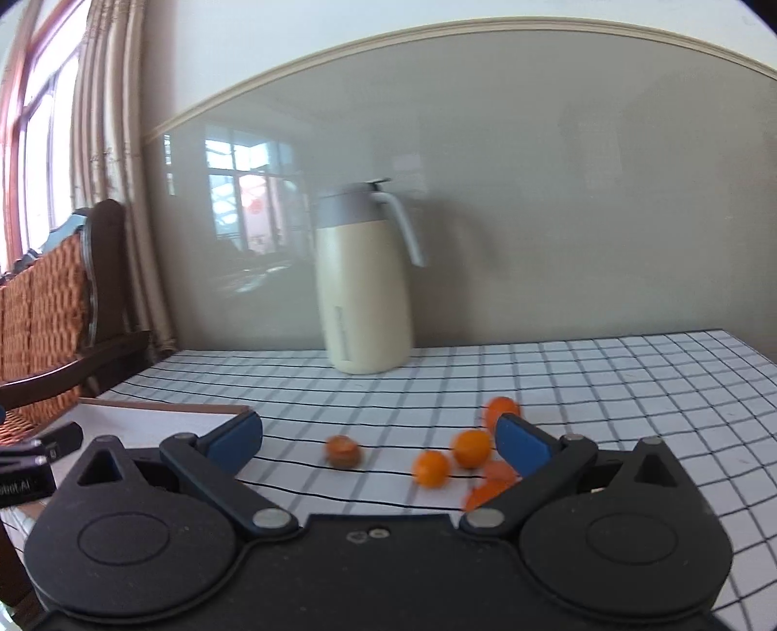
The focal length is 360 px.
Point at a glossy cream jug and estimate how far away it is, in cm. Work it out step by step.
Position in the image: (364, 291)
Opposite edges: (363, 183), (375, 373)
Size in pixels = √((375 − 363)² + (373 − 183)²) = 190 px
True size ≈ 27.1 cm
Depth = focal length × true size / size in pixels = 360 × 27.1 / 190 = 51.3 cm
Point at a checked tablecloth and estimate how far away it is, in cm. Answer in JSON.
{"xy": [607, 379], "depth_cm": 39.3}
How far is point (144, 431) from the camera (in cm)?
39.1
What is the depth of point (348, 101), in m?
0.554
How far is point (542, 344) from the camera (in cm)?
53.7
